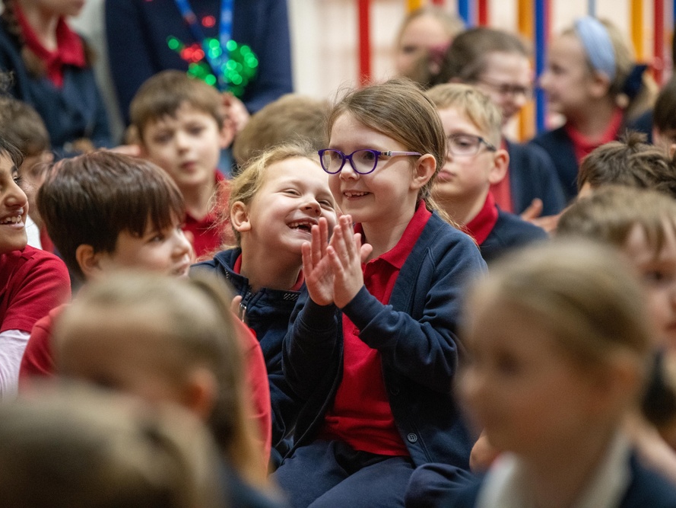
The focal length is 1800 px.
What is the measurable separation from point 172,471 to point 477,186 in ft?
11.6

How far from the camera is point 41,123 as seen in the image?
6390 mm

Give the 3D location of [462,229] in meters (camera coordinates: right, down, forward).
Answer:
(0.34, -0.07, 4.91)

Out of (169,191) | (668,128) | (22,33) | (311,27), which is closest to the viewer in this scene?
(169,191)

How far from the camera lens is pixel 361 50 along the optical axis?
8984 mm

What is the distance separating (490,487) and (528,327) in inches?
13.3

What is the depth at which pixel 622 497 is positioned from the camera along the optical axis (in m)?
2.21

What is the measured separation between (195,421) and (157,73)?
19.4ft

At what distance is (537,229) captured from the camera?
5.10 metres

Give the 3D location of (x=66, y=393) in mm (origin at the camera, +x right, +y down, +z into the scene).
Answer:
(-290, 149, 1919)

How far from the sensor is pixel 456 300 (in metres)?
3.67

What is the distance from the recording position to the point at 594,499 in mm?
2201

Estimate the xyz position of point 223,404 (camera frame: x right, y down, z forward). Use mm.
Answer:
(-159, 207, 2484)

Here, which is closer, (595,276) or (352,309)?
(595,276)

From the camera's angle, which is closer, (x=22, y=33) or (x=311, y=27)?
(x=22, y=33)

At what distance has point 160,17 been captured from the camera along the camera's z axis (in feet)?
25.8

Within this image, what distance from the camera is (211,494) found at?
6.35 ft

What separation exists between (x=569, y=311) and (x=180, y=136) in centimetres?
448

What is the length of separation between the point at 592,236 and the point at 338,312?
121 cm

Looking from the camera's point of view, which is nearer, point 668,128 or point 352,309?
point 352,309

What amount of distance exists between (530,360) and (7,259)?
93.8 inches

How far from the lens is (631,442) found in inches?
93.1

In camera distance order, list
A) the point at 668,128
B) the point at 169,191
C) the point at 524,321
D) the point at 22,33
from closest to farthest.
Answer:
the point at 524,321 → the point at 169,191 → the point at 668,128 → the point at 22,33
